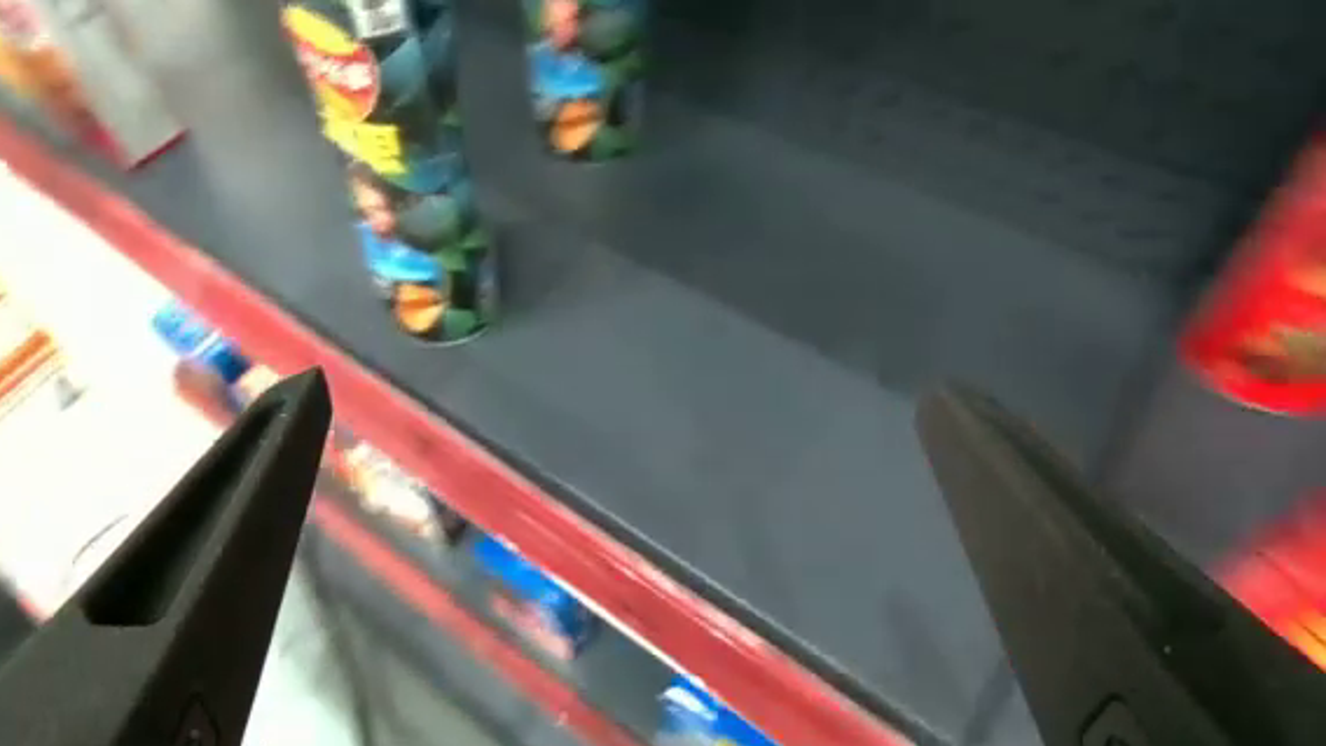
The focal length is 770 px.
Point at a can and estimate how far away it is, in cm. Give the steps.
Position in the image: (585, 59)
Edge pixels: (529, 80), (639, 80)
Span in pixels = 639 - 529 = 110 px
Actual span ≈ 6.7 cm
Distance from the camera = focal length × actual span / span in pixels = 770 × 6.7 / 110 = 46.9 cm
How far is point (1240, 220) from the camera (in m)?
0.41
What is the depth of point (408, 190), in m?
0.34
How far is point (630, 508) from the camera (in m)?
0.35
